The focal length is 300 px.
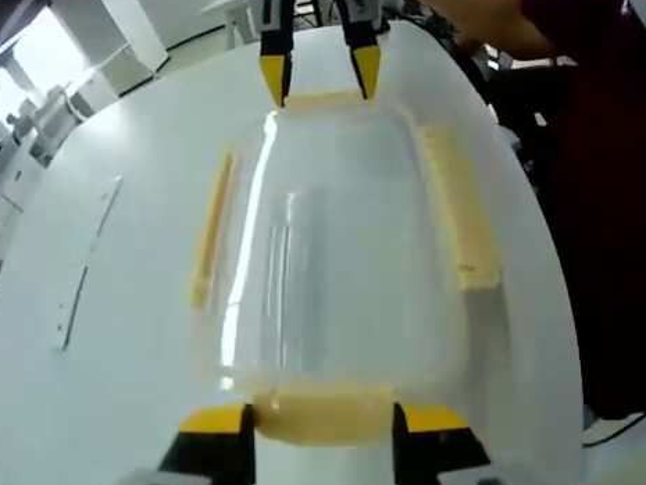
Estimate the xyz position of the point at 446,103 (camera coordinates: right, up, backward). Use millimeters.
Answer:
(166, 192, -340)

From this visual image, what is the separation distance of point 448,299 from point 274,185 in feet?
0.574

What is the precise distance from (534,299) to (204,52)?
13.372 ft

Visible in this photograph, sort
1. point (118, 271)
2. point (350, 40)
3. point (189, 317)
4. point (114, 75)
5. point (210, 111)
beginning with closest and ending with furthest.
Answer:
point (350, 40)
point (189, 317)
point (118, 271)
point (210, 111)
point (114, 75)

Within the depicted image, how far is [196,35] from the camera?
3.424 meters

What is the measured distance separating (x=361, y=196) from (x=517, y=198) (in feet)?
0.548

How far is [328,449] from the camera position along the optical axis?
0.570 ft

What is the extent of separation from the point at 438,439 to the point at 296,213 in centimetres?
19.8

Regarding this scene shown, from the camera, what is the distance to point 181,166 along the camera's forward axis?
1.242 feet

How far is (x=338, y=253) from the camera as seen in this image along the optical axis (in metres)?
0.216

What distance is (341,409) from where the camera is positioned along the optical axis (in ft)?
0.347

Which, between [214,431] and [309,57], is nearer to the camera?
[214,431]

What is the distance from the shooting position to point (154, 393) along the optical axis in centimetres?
21.6

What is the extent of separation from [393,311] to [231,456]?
145 millimetres

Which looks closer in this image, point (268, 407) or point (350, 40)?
point (268, 407)

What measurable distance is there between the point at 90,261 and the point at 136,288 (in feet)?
0.450

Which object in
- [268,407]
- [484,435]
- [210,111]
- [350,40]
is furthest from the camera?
[210,111]

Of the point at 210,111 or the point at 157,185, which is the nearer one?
the point at 157,185

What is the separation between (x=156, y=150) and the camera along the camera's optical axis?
426mm

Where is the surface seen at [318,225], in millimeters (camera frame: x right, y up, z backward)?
(-3, 13, -230)

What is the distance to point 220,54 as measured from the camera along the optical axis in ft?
2.050

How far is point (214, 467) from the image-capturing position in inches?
2.35

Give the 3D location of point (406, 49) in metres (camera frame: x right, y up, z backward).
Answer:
(0.156, 0.367, -0.447)
